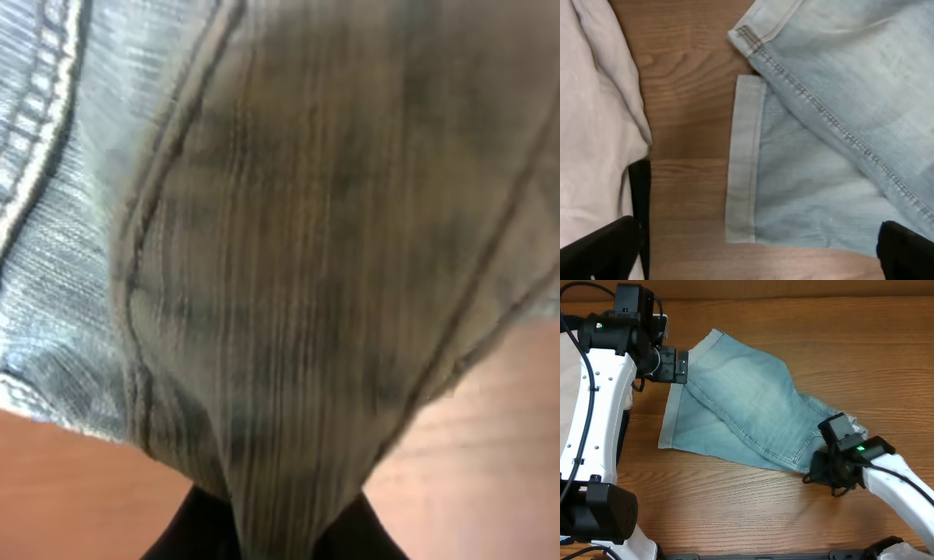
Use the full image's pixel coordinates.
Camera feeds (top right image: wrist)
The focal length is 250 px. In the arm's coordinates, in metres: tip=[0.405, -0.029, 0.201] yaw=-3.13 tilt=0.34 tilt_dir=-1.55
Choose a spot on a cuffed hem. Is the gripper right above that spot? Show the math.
Cuffed hem: at (742, 155)
Spot straight below the gripper: (759, 149)
Offset right in the image ≈ -0.020 m
Offset up in the image ≈ -0.009 m
Image right, in the arm's axes = (cos(yaw), sin(yaw)) = (cos(-3.13), sin(-3.13)) = (-1.000, -0.012)
Image up, in the arm's axes = (-sin(yaw), cos(yaw)) = (0.012, -1.000)
Move = offset right × image right + offset up × image up = -0.020 × (-1.000, -0.012) + (-0.009) × (0.012, -1.000) = (0.020, 0.009) m
New position = tip + move = (0.405, -0.029) + (0.020, 0.009) = (0.425, -0.020) m
Distance to move = √(0.020² + 0.009²) = 0.022 m
Lined up (within 0.02 m)? 0.022 ≥ 0.02, so no
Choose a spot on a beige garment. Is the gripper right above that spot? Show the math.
Beige garment: at (563, 101)
Spot straight below the gripper: (759, 149)
Offset right in the image ≈ -0.203 m
Offset up in the image ≈ 0.053 m
Image right, in the arm's axes = (cos(yaw), sin(yaw)) = (cos(-3.13), sin(-3.13)) = (-1.000, -0.012)
Image up, in the arm's axes = (-sin(yaw), cos(yaw)) = (0.012, -1.000)
Move = offset right × image right + offset up × image up = -0.203 × (-1.000, -0.012) + 0.053 × (0.012, -1.000) = (0.204, -0.051) m
New position = tip + move = (0.405, -0.029) + (0.204, -0.051) = (0.609, -0.080) m
Distance to move = √(0.204² + (-0.051)²) = 0.210 m
Lined up (within 0.02 m)? 0.210 ≥ 0.02, so no
